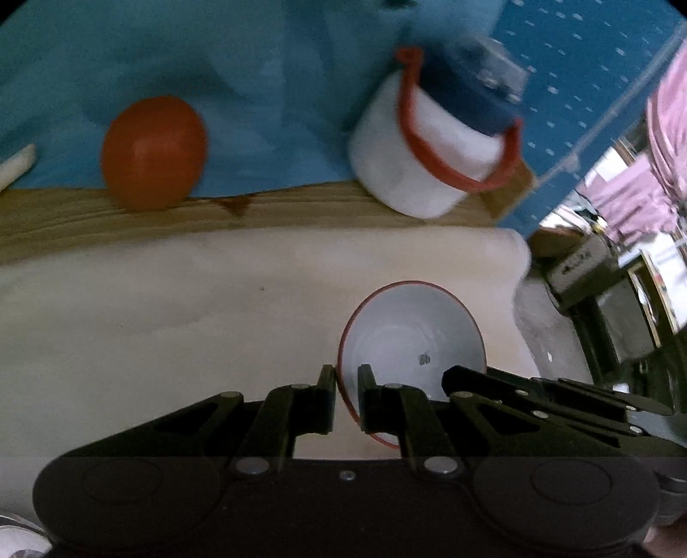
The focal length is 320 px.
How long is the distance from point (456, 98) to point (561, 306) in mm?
2071

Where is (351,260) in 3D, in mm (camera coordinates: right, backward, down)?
(2, -297, -33)

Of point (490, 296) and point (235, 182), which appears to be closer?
point (235, 182)

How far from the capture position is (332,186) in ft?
0.849

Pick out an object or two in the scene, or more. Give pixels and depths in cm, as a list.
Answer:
- red ball [155, 153]: 14.5 cm

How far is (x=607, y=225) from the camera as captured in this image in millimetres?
1589

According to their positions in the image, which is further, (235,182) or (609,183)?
(609,183)

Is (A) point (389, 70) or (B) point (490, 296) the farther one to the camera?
(B) point (490, 296)

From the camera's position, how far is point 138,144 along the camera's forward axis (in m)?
0.141

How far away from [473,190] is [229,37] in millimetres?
198

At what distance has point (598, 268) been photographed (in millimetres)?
1530

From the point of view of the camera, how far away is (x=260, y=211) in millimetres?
220

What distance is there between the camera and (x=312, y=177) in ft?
0.807

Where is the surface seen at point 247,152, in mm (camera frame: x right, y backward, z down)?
(-78, -224, -111)

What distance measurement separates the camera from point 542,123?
0.315 m

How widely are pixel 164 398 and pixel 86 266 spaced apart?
0.122m

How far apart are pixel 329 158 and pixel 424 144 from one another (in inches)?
3.61

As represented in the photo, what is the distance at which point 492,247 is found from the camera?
1.068 feet
